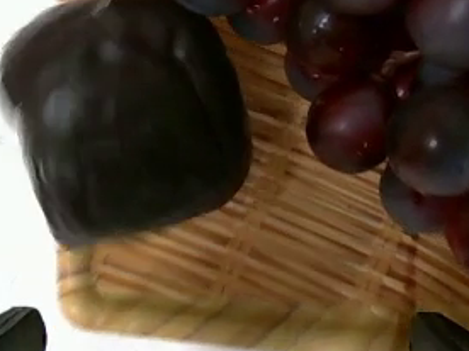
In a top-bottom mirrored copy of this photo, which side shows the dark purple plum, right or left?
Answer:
left
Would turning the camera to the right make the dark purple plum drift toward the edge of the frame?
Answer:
yes
